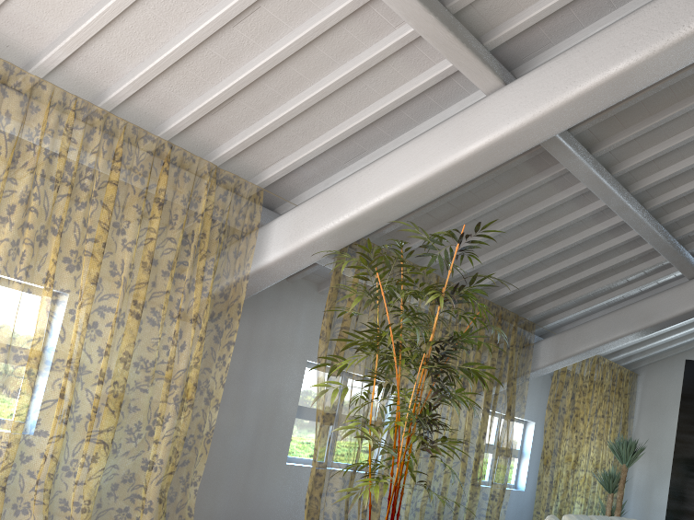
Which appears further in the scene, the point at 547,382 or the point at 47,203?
the point at 547,382

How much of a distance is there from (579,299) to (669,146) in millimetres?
2966

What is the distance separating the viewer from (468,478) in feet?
38.5

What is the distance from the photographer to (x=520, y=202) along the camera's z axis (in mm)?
6684

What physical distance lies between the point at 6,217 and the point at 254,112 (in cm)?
629

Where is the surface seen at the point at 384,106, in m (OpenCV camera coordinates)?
(0.24, -0.97, 5.18)

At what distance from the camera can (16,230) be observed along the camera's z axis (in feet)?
31.7

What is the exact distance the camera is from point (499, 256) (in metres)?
7.38

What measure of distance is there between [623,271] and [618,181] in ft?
6.99

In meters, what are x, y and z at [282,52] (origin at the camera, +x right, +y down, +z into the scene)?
(-0.36, -1.15, 4.60)

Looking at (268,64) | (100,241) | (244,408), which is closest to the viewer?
(268,64)

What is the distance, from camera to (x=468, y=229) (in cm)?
696

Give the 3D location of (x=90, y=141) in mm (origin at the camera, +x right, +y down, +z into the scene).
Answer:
(-3204, -1481, 10501)

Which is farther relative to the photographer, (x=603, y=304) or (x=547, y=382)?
(x=547, y=382)

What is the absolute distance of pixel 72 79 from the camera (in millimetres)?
4627

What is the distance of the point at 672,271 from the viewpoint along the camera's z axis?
27.8 feet

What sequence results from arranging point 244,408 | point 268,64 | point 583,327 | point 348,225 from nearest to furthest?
point 268,64 < point 348,225 < point 244,408 < point 583,327

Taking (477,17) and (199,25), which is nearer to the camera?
(199,25)

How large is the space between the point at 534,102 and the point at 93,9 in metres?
2.40

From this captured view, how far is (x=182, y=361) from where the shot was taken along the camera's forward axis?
9.44 meters

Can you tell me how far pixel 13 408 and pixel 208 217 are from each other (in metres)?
7.56

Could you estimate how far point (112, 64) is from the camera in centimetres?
458

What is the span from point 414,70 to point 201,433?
230 inches
